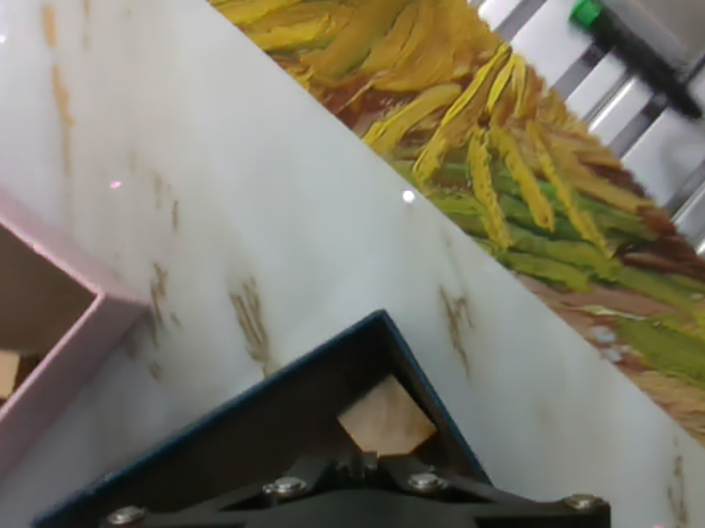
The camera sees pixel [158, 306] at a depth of 0.333 m.
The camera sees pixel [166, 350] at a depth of 0.331 m.
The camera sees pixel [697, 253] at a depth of 0.343 m.
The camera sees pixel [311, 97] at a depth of 0.342 m.
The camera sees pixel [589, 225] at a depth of 0.342 m.
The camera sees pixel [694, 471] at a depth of 0.334 m.
